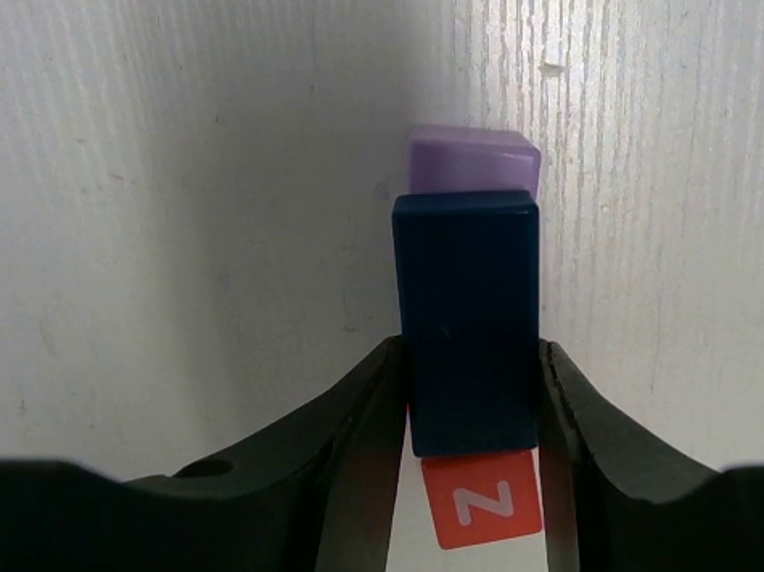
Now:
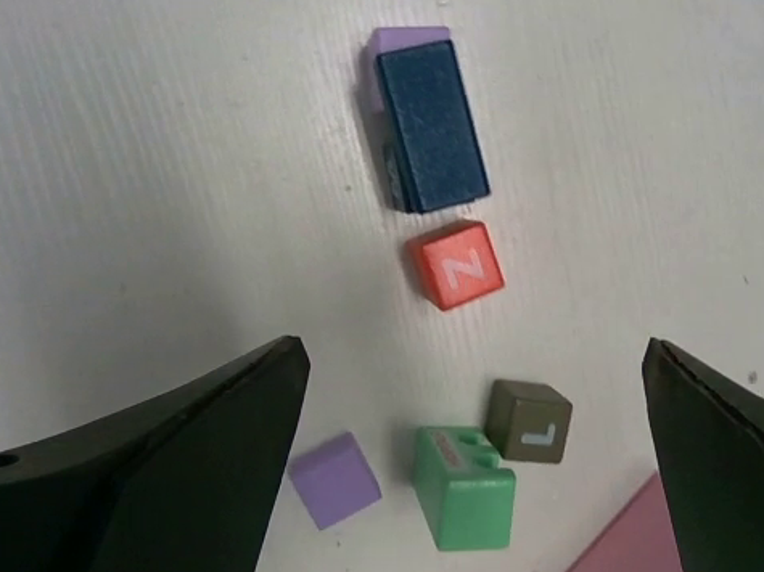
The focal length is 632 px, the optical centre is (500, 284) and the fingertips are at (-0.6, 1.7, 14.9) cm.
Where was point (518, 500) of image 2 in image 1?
out of view
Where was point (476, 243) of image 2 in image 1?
[512, 474]
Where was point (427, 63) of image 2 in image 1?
[476, 243]
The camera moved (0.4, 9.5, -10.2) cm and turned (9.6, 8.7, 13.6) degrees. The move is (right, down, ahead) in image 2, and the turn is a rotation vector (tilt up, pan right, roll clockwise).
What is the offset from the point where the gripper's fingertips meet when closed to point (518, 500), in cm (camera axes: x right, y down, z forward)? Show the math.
In image 1: out of view, so can't triangulate
Depth ≈ 31.4 cm
Right of the camera = (x - centre x) · depth / focal length = (518 - 500) · 31.4 / 632 = 0.9 cm
Down from the camera = (y - centre y) · depth / focal length = (500 - 284) · 31.4 / 632 = 10.7 cm
From the fingertips = (right, down, depth) - fingertips = (0.9, 10.7, 31.4) - (-0.6, 1.7, 14.9) = (1.5, 9.0, 16.5) cm
Between the fingers? no
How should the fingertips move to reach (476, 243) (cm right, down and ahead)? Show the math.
In image 1: (512, 474)
Lens distortion: small
Corrected for the turn = (512, 474) rotated by (-9.6, -8.7, -13.6) degrees = (475, 600)
Parallax in y = 600 - 243 = 357 px
Pixels from centre = 600 - 284 = 316 px
Depth = (focal length · move down - pixels from centre · move ahead) / parallax = (632 · 9.5 - 316 · (-10.2)) / 357 = (6004 - (-3223.2)) / 357 = 9227.2 / 357 = 25.8 cm
Right of the camera = (x - centre x) · depth / focal length = (476 - 500) · 25.8 / 632 = -1.0 cm
Down from the camera = (y - centre y) · depth / focal length = (243 - 284) · 25.8 / 632 = -1.7 cm
From the fingertips = (right, down, depth) - fingertips = (-1.0, -1.7, 25.8) - (-0.6, 1.7, 14.9) = (-0.4, -3.4, 10.9) cm
Between the fingers? no
